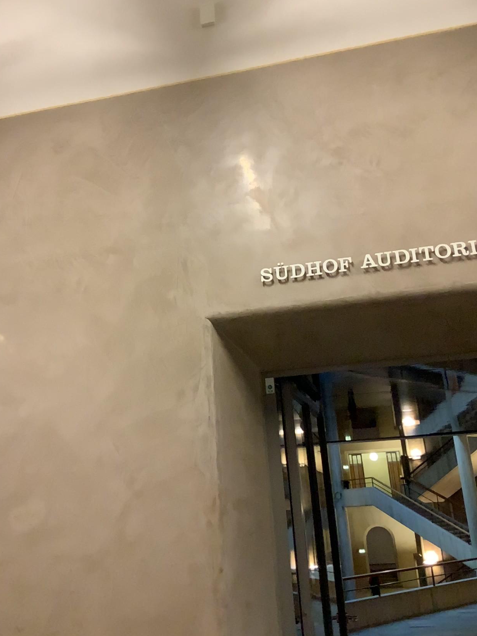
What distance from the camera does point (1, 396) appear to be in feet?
10.8

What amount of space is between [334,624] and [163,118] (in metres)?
3.69

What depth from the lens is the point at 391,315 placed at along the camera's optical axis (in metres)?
3.12

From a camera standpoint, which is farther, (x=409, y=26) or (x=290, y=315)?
(x=409, y=26)

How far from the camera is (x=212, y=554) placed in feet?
9.31

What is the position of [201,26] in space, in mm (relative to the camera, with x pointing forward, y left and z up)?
(3715, 230, 1798)

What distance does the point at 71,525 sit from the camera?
3.00 metres

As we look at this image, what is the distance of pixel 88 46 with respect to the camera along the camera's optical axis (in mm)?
3860

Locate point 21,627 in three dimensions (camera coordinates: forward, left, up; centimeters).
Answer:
(291, 101, -144)

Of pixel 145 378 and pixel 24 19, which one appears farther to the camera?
pixel 24 19

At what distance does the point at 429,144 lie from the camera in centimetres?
318

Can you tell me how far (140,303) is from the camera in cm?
327

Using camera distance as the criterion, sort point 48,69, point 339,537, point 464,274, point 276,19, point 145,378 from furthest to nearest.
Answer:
1. point 339,537
2. point 48,69
3. point 276,19
4. point 145,378
5. point 464,274

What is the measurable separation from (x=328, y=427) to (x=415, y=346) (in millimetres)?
1761

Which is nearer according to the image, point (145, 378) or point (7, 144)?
point (145, 378)

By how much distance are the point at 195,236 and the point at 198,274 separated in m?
0.22

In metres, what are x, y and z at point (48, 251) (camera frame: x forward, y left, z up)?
(3.48, 1.09, 0.38)

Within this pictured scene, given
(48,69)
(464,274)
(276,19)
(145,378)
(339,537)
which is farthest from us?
(339,537)

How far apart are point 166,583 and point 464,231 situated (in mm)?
2170

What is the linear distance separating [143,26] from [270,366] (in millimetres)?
2284

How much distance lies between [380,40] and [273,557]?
2899mm

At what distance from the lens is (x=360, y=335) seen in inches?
129

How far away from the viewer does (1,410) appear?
3262 mm
